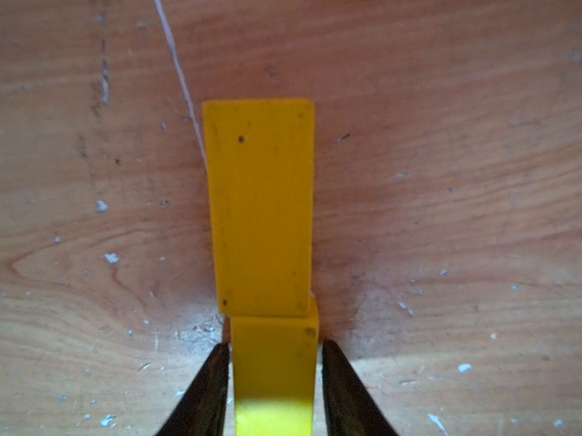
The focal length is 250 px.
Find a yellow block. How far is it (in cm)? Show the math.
Pixel: (263, 408)
Endpoints: (233, 369), (315, 369)
Size in the image = 315 - 233 = 82 px
Physical size: about 2.6 cm
Depth = focal length * physical size / size in the image = 250 * 2.6 / 82 = 7.9 cm
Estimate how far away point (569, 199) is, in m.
0.079
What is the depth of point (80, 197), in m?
0.087
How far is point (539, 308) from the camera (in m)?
0.088
